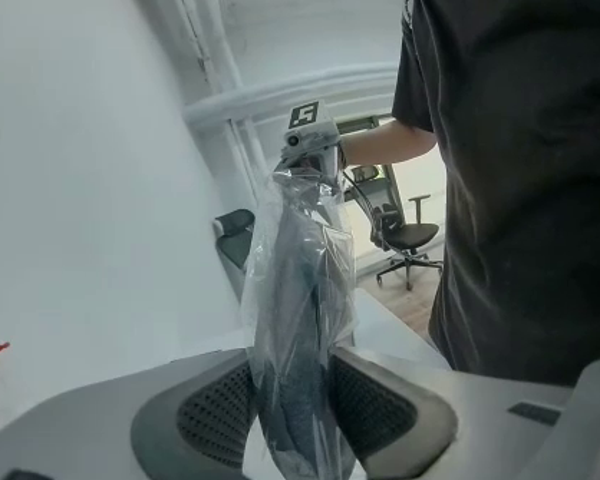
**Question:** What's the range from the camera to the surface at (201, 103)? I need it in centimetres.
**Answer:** 152.7cm

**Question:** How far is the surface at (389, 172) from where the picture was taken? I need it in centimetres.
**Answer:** 247.6cm

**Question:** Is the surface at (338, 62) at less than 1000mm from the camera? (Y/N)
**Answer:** N

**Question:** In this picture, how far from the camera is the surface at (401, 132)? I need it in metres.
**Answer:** 0.371m

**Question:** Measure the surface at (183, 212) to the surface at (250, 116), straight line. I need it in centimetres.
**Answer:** 139.1cm

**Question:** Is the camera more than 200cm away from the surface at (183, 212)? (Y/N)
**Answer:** N

